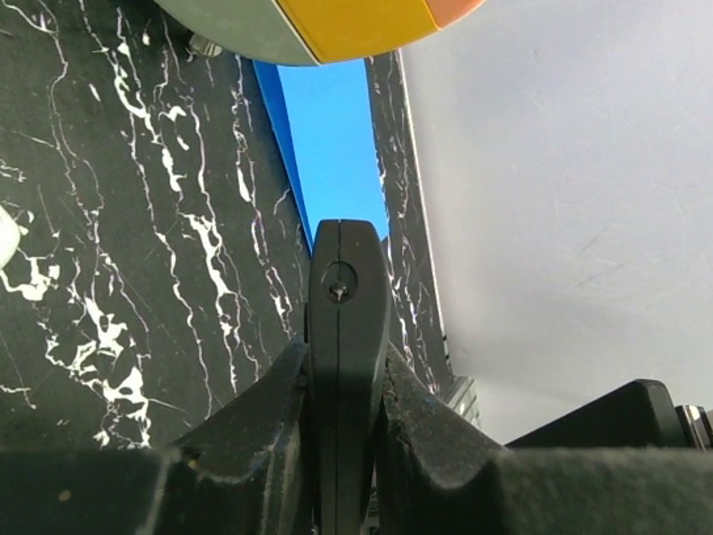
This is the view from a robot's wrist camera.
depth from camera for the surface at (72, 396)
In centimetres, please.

Looks like 30.2 centimetres.

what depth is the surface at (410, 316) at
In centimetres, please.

Somewhere near 69.8 centimetres.

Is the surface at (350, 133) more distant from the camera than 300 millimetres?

yes

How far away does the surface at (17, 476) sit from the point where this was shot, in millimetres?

Looks like 32 millimetres.

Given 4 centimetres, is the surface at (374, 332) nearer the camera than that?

no

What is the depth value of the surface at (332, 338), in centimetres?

Around 9.6 centimetres.

